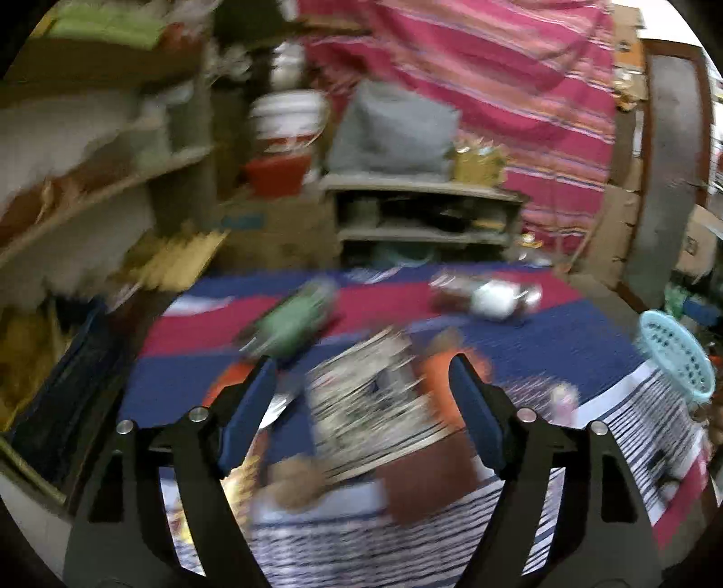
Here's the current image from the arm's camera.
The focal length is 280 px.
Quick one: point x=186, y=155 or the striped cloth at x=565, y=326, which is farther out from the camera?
Point x=186, y=155.

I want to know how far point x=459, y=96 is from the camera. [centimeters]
Approximately 101.8 cm.

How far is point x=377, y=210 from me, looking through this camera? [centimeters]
Approximately 104.5 cm.

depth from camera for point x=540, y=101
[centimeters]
Approximately 100.1 cm.

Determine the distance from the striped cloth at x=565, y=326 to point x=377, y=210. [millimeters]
Approximately 827 mm.

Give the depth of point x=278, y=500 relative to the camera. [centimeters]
Approximately 17.0 cm.

